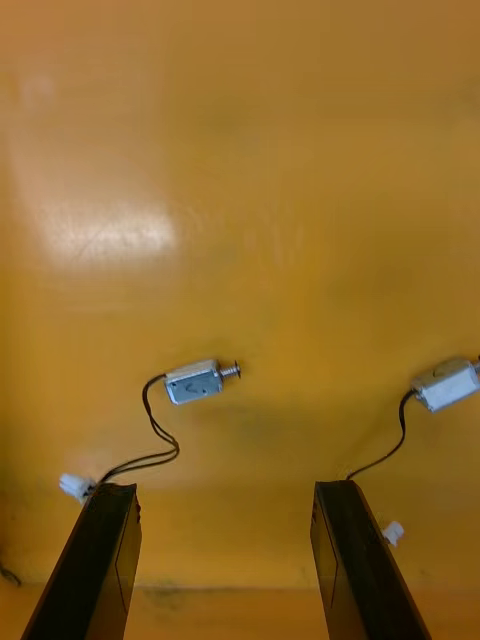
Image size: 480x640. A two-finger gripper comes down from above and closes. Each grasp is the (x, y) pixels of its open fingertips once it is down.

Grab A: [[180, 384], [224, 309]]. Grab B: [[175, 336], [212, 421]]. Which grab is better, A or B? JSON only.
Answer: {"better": "B", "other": "finger_hits_object"}

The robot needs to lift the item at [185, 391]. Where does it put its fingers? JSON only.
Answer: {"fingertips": [[180, 339], [210, 416]]}

